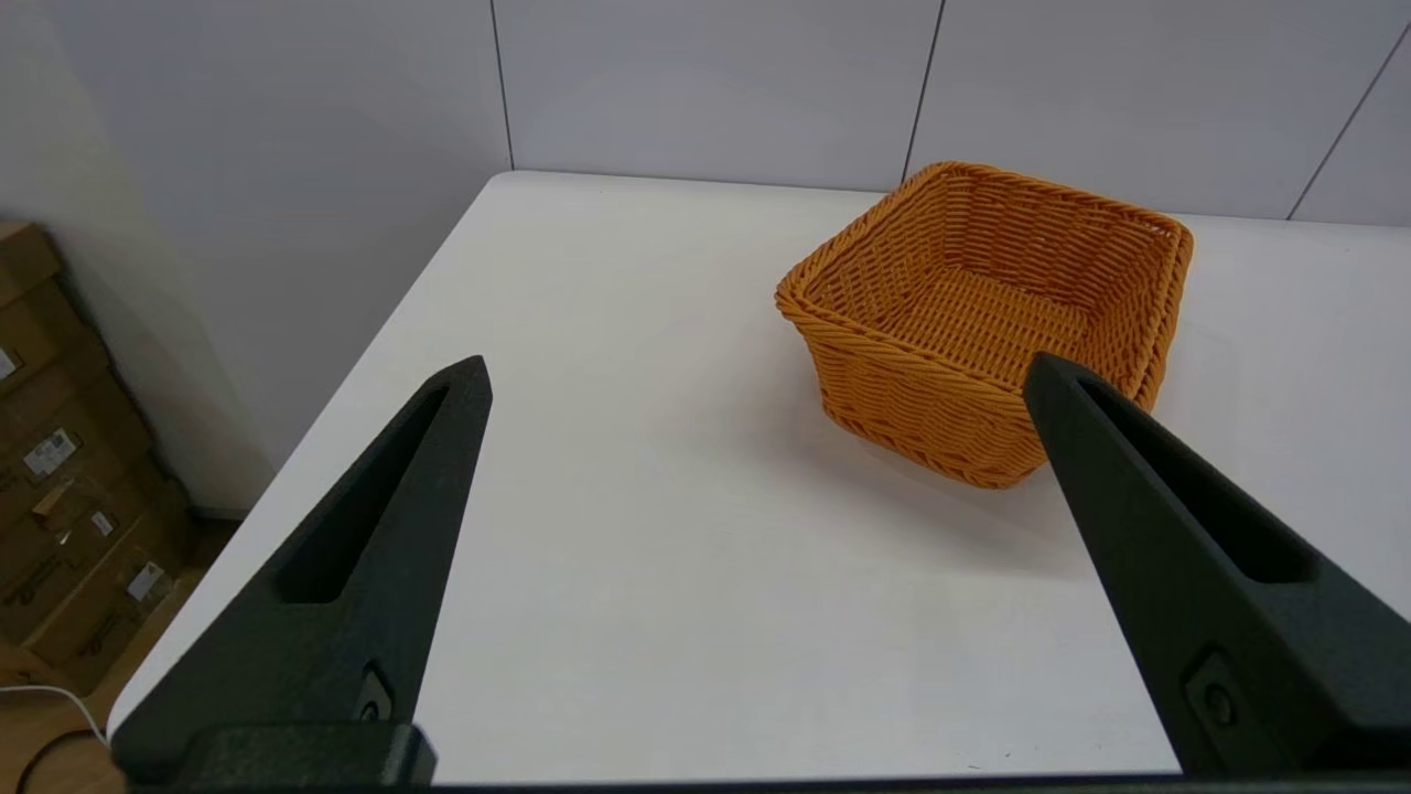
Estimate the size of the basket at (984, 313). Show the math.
True size: about 20.9 cm
Opposite edges: (790, 271), (1163, 376)
Size in pixels = sqrt((1163 - 790)^2 + (376 - 271)^2) = 387 px
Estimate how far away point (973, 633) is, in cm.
33.8
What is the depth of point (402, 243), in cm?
77.3
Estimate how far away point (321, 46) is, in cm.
64.1
